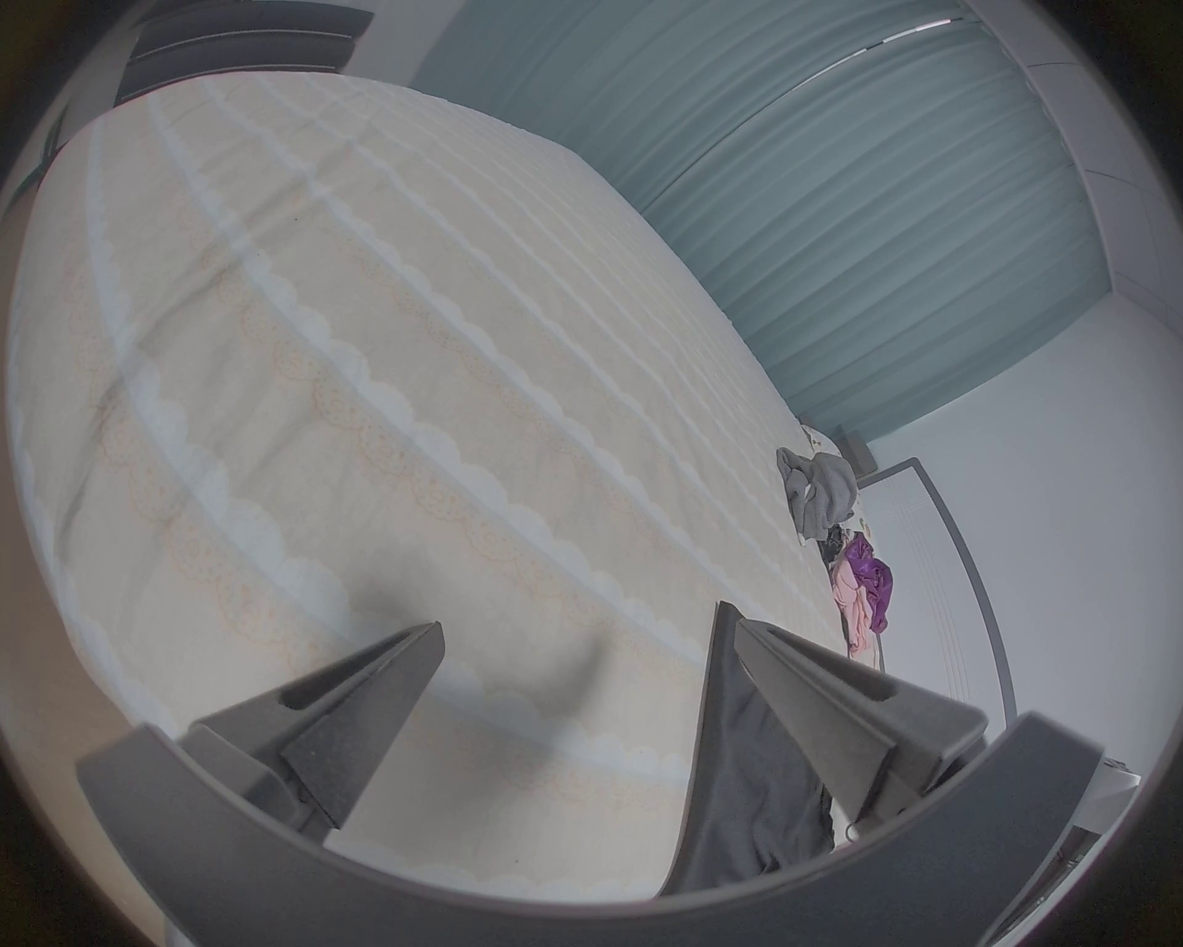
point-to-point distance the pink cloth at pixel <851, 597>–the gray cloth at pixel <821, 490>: 285 mm.
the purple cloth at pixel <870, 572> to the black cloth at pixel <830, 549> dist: 112 mm.
